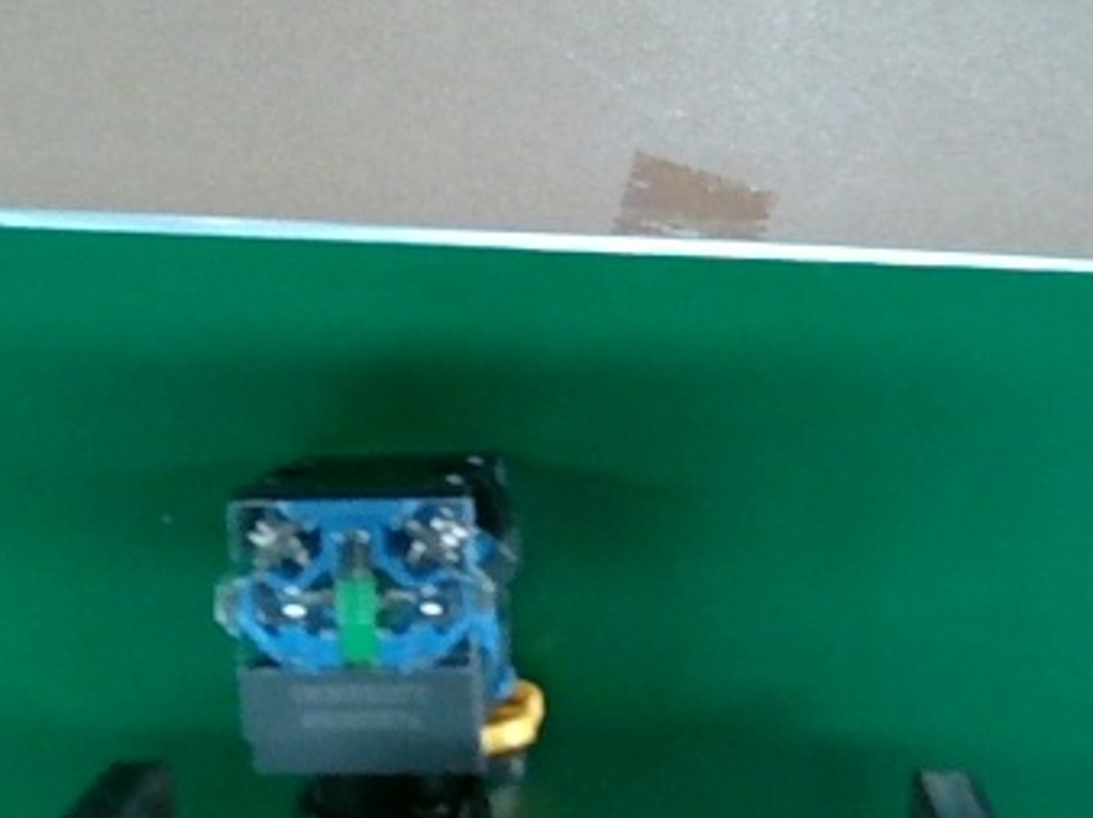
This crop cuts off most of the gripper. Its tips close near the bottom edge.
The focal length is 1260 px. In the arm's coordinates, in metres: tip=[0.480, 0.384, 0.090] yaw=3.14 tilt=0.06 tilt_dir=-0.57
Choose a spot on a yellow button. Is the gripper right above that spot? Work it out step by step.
Yellow button: pixel (367, 748)
Going straight down, the gripper lands at: (573, 721)
Offset right in the image ≈ -0.024 m
Offset up in the image ≈ 0.008 m (measured in the arm's xy plane; from this camera angle, the point appears below the landing spot)
Image right, in the arm's axes = (cos(yaw), sin(yaw)) = (cos(3.14), sin(3.14)) = (-1.000, 0.002)
Image up, in the arm's axes = (-sin(yaw), cos(yaw)) = (-0.002, -1.000)
Move = offset right · image right + offset up · image up = -0.024 · (-1.000, 0.002) + 0.008 · (-0.002, -1.000) = (0.024, -0.008) m
New position = tip + move = (0.480, 0.384) + (0.024, -0.008) = (0.504, 0.376) m
Length of the move = √(0.024² + (-0.008)²) = 0.025 m
Lined up (within 0.02 m)? 0.025 ≥ 0.02, so no
